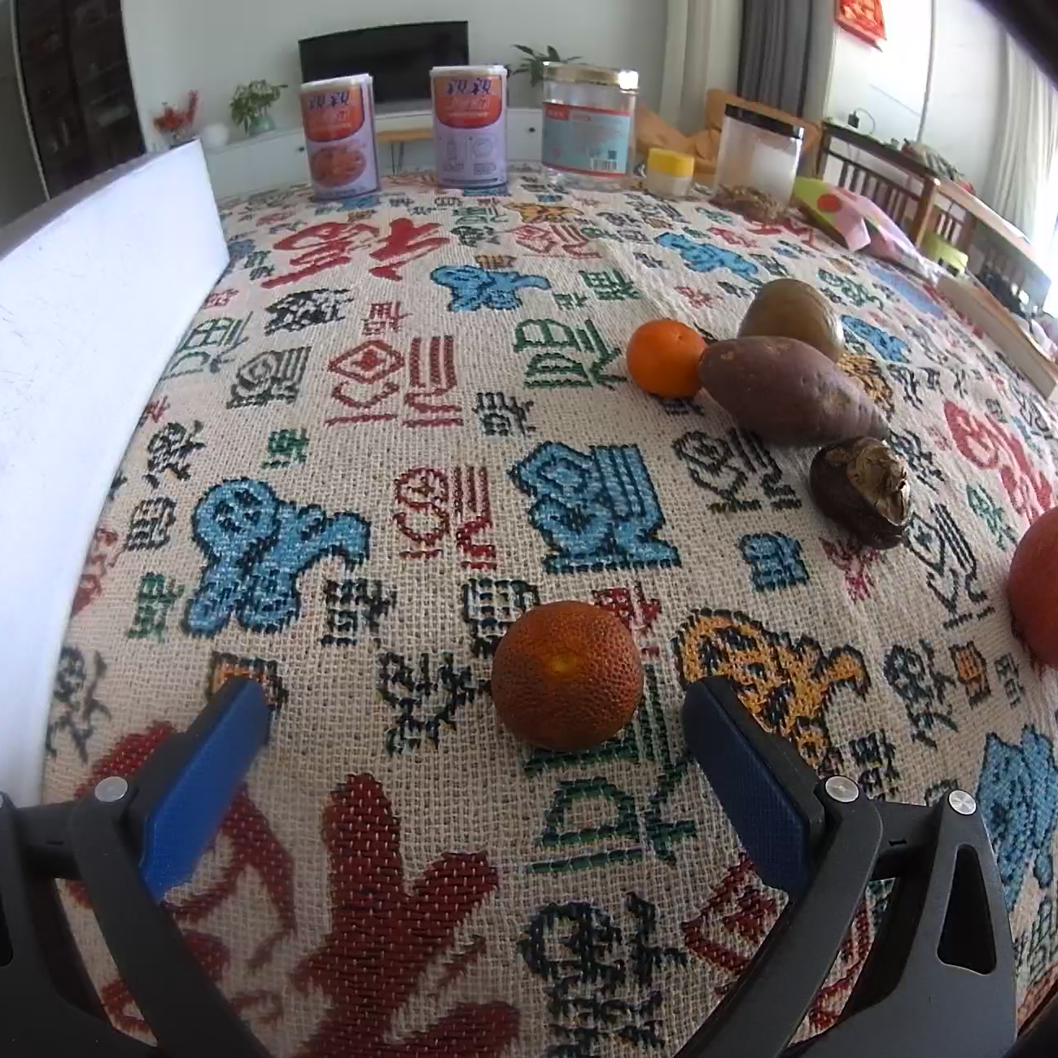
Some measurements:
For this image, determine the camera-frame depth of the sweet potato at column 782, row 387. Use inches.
5.4 inches
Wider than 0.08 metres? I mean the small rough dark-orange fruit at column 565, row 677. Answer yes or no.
No
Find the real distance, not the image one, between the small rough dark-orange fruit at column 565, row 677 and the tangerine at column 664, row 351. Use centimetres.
13.0 centimetres
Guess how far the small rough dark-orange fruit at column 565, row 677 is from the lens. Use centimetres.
9.3 centimetres
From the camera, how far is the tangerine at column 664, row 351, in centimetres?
16.4 centimetres
